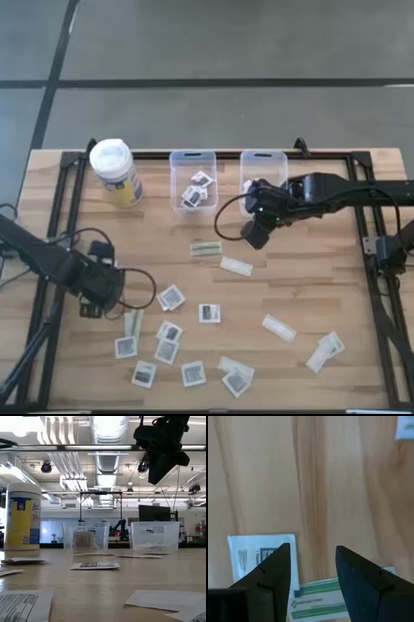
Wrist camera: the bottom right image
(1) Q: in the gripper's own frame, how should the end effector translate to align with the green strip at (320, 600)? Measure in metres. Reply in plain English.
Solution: Adjust 0.007 m to the right and 0.055 m down.
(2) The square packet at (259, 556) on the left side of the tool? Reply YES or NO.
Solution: YES
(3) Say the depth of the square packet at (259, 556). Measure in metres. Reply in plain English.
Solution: 0.148 m from the camera.
